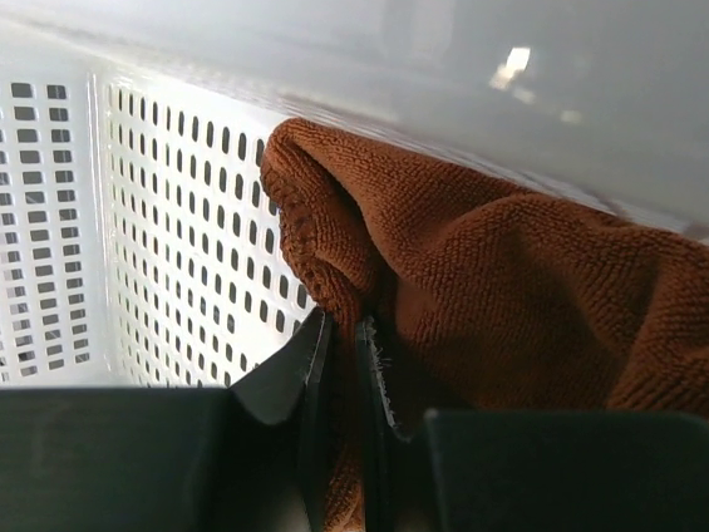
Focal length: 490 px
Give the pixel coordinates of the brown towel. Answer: (515, 287)
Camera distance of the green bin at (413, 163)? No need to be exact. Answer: This image doesn't seem to have a green bin in it.
